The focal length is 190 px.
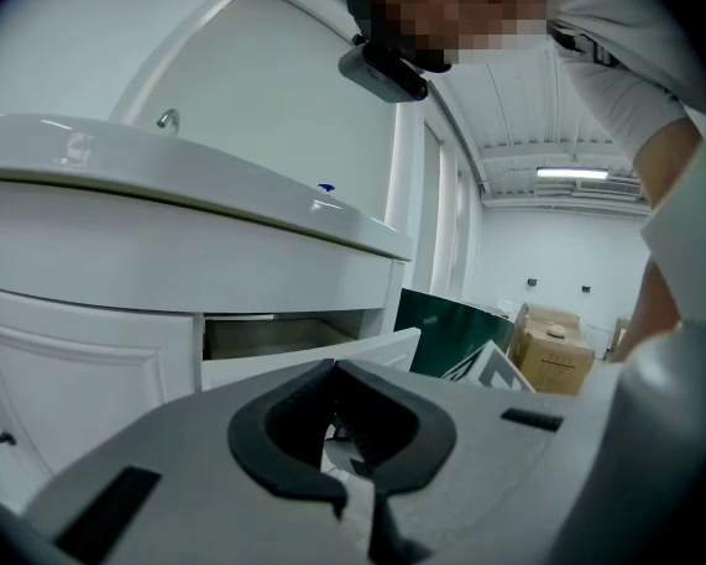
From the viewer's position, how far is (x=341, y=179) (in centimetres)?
106.0

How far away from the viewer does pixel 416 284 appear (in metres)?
1.930

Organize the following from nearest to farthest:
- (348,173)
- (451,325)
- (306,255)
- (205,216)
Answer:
(205,216) < (306,255) < (451,325) < (348,173)

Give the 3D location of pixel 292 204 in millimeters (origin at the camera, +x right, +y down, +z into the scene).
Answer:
(-61, -80, 173)

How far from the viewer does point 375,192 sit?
1.303 m

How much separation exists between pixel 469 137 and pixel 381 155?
1.958m

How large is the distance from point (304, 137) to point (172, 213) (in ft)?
3.404

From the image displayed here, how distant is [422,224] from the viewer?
1883 millimetres

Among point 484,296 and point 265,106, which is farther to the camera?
point 484,296

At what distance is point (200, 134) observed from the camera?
18.86 inches

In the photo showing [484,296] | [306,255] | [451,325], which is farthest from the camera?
[484,296]

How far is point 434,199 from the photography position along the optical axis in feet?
6.802

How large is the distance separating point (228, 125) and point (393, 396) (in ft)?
3.399

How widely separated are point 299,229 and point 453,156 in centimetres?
287.4

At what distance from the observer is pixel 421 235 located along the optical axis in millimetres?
1880

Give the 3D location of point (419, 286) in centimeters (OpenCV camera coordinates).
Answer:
(73.2, 4.4, 199.6)

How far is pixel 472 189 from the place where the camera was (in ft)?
9.348

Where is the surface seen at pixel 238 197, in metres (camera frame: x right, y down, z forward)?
(-0.098, -0.074, 0.133)

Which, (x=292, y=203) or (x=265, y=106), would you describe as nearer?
(x=292, y=203)

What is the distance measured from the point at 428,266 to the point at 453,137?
185.6 centimetres

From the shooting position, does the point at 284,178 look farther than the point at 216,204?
Yes

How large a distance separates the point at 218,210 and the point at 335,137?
1188 millimetres

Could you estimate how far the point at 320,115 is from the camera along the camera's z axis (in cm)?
86.1
